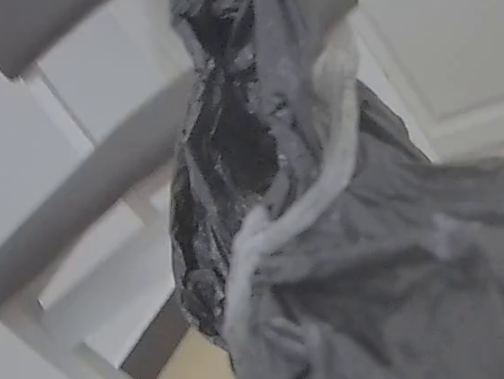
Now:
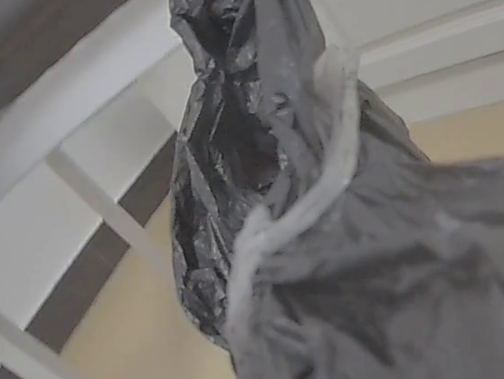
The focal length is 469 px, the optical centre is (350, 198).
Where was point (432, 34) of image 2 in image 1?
out of view
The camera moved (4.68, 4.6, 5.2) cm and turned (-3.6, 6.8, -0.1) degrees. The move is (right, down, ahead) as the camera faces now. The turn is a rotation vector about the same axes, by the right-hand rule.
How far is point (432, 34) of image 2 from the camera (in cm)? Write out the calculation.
Same point in image 1: out of view, so can't triangulate
Estimated depth ≈ 63.1 cm
